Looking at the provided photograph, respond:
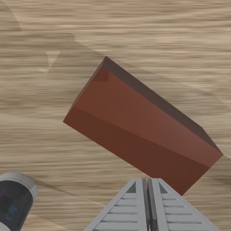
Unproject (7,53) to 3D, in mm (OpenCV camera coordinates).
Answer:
(-98, -56, 222)

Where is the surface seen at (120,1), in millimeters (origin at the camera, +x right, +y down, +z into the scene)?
(5, -98, 204)

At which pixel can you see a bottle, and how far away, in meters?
(5, 203), 0.227 meters

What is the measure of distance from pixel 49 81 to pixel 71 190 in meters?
0.129

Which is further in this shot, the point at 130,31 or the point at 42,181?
the point at 42,181

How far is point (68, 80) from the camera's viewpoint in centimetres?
23.0

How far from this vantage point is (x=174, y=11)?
20.5 centimetres

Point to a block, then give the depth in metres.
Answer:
(142, 128), 0.187 metres

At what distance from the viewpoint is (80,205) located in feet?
0.937

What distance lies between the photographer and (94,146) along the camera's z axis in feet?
0.839

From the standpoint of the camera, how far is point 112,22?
210mm

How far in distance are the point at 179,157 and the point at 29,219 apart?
205mm

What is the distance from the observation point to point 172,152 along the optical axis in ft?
0.637

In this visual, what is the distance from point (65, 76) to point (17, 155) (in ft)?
0.340

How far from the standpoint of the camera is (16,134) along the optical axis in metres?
0.252

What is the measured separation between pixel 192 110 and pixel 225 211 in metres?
0.144

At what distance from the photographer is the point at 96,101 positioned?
0.587ft
